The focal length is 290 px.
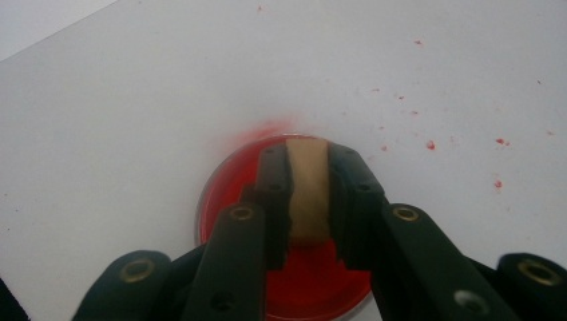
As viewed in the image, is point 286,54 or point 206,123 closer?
point 206,123

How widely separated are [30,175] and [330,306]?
14.4 cm

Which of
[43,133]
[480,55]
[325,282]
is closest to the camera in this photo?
[325,282]

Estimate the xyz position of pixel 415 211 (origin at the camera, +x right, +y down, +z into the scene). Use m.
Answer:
(0.033, 0.013, 0.072)

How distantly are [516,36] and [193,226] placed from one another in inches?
8.99

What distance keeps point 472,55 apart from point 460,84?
2.7 cm

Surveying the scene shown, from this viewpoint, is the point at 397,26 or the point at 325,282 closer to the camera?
the point at 325,282

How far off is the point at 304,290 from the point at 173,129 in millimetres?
98

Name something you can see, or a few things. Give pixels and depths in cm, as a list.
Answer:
- tan block [308,186]: 9.6 cm

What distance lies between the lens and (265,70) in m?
0.164

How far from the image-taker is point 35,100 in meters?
0.148

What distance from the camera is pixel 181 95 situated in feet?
0.505

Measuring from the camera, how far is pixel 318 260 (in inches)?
3.71

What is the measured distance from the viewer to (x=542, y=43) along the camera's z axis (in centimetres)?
18.6

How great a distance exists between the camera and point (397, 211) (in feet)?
0.239

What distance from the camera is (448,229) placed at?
0.438ft

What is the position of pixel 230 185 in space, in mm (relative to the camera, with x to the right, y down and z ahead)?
(-22, 11, 122)

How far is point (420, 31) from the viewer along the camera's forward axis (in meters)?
0.184
